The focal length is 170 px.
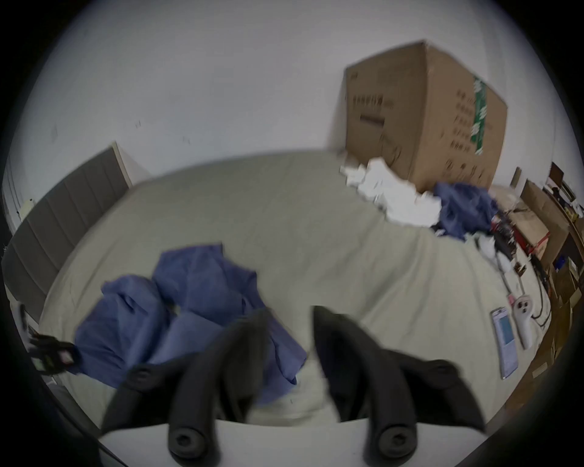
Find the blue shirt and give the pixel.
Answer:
(189, 315)

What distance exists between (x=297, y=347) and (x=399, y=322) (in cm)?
14.8

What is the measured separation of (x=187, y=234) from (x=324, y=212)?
338 mm

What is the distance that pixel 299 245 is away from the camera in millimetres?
328

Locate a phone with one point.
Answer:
(505, 341)

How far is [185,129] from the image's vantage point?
76.1 cm

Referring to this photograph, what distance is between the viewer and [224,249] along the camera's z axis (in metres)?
0.330

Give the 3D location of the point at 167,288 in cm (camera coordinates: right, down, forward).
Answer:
(-22.9, 10.0, 25.4)

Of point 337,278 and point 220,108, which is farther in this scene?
point 220,108

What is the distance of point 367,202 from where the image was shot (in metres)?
0.429

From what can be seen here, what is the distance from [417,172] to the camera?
1.257ft

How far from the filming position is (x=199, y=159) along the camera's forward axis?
2.937ft

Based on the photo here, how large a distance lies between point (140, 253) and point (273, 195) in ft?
1.322

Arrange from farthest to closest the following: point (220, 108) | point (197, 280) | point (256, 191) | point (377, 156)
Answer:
point (220, 108)
point (377, 156)
point (256, 191)
point (197, 280)

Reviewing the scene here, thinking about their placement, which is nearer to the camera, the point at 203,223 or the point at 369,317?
the point at 369,317

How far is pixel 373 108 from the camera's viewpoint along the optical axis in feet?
1.674

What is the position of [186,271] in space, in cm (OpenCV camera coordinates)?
(-19.5, 6.9, 27.9)

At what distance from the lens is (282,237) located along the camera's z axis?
347 millimetres

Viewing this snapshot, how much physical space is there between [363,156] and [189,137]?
959 millimetres
